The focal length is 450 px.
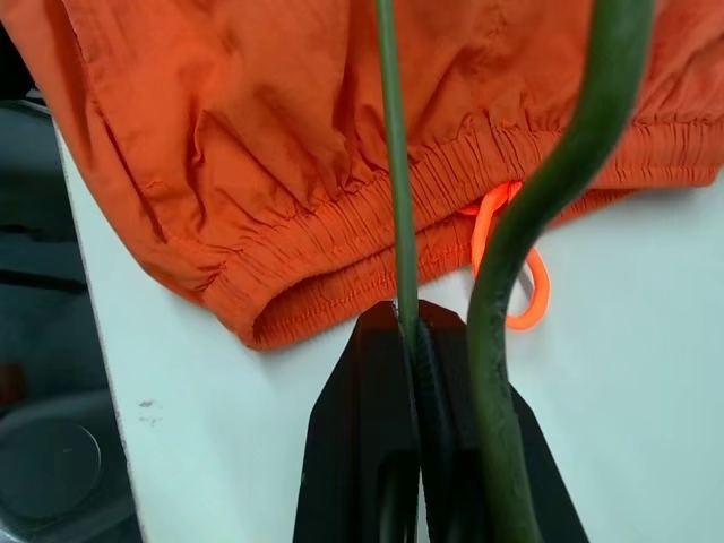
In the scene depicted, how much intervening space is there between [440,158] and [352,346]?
9.8 centimetres

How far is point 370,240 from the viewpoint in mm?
152

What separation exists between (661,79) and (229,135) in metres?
0.157

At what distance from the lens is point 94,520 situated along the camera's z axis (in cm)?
28.4

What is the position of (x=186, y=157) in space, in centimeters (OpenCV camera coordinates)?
(-5.9, -4.0, 15.5)

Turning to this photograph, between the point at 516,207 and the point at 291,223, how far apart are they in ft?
0.346

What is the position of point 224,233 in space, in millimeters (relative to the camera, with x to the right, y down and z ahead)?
(-44, -13, 150)

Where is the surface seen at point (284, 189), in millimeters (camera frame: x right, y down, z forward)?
(-24, -28, 152)

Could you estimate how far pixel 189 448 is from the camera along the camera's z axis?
0.496 ft

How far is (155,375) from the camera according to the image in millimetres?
156

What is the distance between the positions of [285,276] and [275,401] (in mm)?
45

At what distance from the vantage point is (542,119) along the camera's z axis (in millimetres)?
162

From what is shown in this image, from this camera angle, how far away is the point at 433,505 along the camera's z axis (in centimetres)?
6.4

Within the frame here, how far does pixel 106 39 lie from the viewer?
16.1 cm

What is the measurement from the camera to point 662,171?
165mm

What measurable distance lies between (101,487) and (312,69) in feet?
0.964

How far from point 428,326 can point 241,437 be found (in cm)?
10.3

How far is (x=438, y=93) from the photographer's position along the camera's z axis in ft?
0.513
